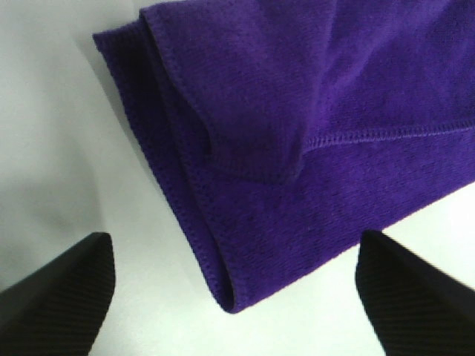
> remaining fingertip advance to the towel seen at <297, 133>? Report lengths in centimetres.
Roughly 4 centimetres ahead of the tips.
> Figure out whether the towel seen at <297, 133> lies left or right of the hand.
Should be right.
